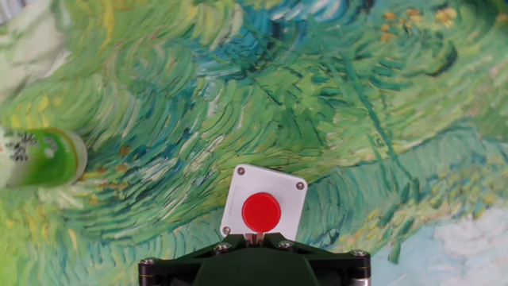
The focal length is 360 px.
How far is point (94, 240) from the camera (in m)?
0.426
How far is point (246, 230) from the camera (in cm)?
33.8
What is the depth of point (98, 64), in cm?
42.9
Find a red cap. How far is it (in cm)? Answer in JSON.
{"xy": [262, 207], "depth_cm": 31.4}
